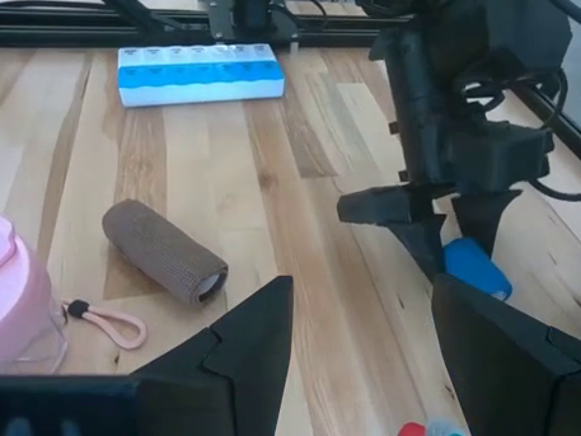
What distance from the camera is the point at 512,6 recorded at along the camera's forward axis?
0.221 m

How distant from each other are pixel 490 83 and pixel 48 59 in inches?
20.99

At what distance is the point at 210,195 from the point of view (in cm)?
39.9

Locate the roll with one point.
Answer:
(474, 268)

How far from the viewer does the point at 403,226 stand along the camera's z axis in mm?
289

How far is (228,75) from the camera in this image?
1.628 ft

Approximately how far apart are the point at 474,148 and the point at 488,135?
0.50 inches

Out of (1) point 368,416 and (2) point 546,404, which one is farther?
(1) point 368,416

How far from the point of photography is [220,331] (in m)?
0.074

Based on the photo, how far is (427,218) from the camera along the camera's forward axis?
290 millimetres

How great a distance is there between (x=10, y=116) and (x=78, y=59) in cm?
13.5

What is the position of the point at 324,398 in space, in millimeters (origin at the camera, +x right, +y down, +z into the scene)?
(24, 122, 277)

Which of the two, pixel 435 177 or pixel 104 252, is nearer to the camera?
pixel 435 177

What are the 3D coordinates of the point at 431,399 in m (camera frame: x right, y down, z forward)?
(0.099, 0.127, 0.279)

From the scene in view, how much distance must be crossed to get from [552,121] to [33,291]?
0.587 meters

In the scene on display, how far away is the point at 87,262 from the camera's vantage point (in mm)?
339

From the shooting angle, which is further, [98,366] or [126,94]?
[126,94]

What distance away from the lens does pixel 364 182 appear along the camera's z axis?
42.8 centimetres
